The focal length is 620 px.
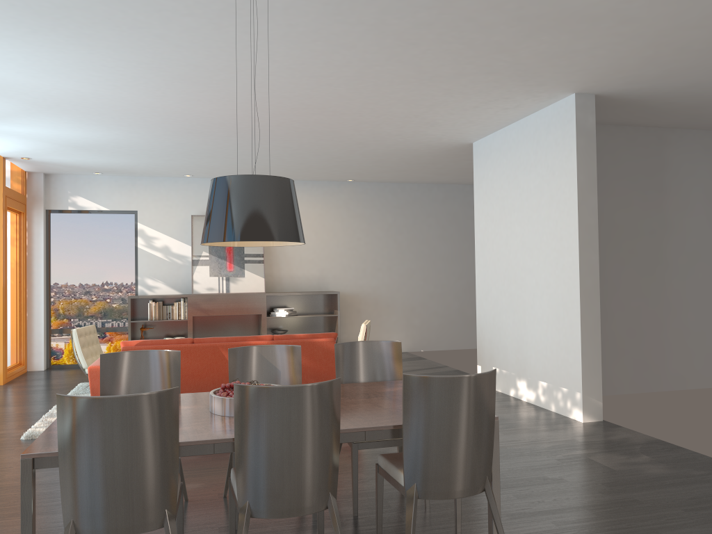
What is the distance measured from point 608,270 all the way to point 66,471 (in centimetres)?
628

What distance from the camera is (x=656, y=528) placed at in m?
3.41

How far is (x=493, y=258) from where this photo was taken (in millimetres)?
7568

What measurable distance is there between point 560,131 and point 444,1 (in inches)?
107

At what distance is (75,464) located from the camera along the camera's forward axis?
243 centimetres

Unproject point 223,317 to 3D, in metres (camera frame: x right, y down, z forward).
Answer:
(-2.14, 0.90, 9.97)

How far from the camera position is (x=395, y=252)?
11452 mm

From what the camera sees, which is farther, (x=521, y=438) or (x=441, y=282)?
(x=441, y=282)

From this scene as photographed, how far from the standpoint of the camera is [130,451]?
8.02 feet

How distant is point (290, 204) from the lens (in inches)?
128

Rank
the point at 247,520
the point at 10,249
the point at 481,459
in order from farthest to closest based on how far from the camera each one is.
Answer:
1. the point at 10,249
2. the point at 481,459
3. the point at 247,520

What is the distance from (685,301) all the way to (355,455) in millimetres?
5504

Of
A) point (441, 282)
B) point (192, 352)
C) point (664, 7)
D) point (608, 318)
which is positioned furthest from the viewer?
point (441, 282)

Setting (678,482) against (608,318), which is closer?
(678,482)

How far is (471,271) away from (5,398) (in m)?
7.93

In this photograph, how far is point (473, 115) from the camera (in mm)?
6710

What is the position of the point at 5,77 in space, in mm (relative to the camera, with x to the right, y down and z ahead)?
(-2971, -1559, 5222)

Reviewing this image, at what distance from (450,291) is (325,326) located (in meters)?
2.53

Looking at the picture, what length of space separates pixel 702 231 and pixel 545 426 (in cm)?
360

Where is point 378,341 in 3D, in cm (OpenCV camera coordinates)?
(16, 56, 431)

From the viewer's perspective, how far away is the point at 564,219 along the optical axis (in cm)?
610

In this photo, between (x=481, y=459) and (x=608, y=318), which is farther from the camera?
(x=608, y=318)

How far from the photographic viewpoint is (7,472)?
180 inches
